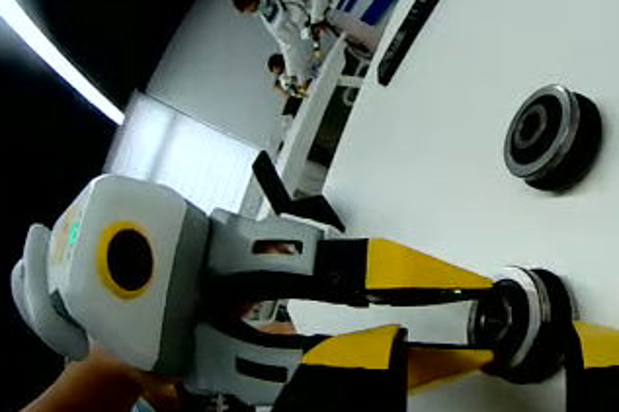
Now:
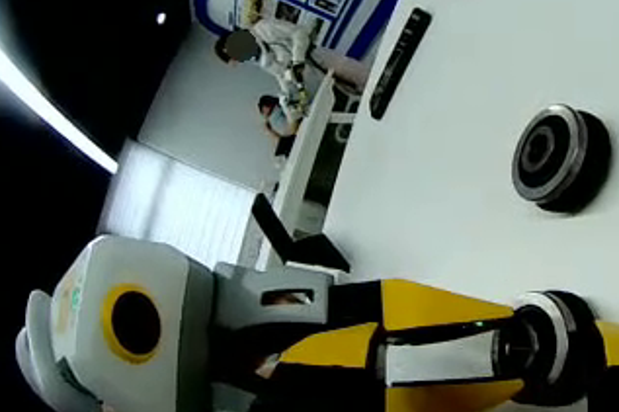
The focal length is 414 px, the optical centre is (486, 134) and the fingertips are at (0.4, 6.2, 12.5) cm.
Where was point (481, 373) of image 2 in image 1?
[456, 340]
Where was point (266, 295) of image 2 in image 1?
[258, 244]
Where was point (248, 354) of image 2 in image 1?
[236, 299]
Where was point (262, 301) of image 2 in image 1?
[254, 249]
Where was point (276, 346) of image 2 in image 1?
[264, 295]
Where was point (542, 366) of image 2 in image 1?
[513, 340]
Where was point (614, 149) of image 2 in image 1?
[604, 133]
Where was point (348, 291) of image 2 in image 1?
[336, 247]
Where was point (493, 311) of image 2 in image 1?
[473, 281]
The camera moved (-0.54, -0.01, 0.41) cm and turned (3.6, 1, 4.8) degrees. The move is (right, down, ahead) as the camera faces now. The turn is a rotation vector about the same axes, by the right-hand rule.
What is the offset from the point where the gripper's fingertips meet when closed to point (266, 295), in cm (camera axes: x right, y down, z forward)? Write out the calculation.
Match in image 1: (258, 244)
Lens distortion: too large to triangulate
Estimated depth ~ 14.2 cm
Right of the camera ~ -8.9 cm
Down from the camera ~ 6.5 cm
Offset = (right, down, depth) - fingertips = (-8.9, 6.5, 14.2) - (0.4, 6.2, 12.5) = (-9.3, 0.3, 1.7) cm
Between the fingers? no
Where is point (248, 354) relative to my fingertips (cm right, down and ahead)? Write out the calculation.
Match in image 1: (236, 299)
Lens distortion: too large to triangulate
Estimated depth ~ 13.4 cm
Right of the camera ~ -9.9 cm
Down from the camera ~ 9.2 cm
Offset = (right, down, depth) - fingertips = (-9.9, 9.2, 13.4) - (0.4, 6.2, 12.5) = (-10.3, 3.0, 0.9) cm
Between the fingers? no
